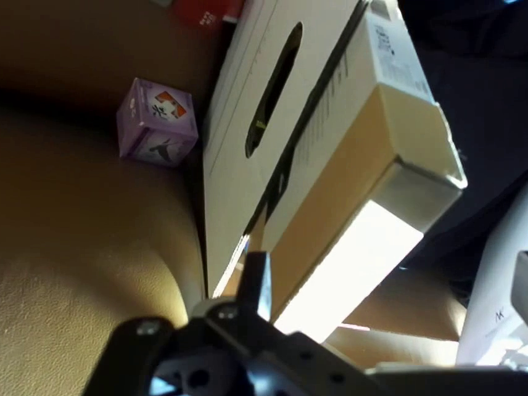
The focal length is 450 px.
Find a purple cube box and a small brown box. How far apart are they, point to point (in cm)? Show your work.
Purple cube box: pixel (158, 123), depth ≈ 44.6 cm
Small brown box: pixel (337, 167), depth ≈ 19.1 cm
Gap across the image ≈ 17.6 cm
Depth gap = 44.6 − 19.1 = 25.5 cm
Total distance = √(gap across the image² + depth gap²) = √(17.6² + 25.5²) = 31.0 cm
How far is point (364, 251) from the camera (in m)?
0.169
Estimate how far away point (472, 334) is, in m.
0.411
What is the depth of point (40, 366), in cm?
28.6
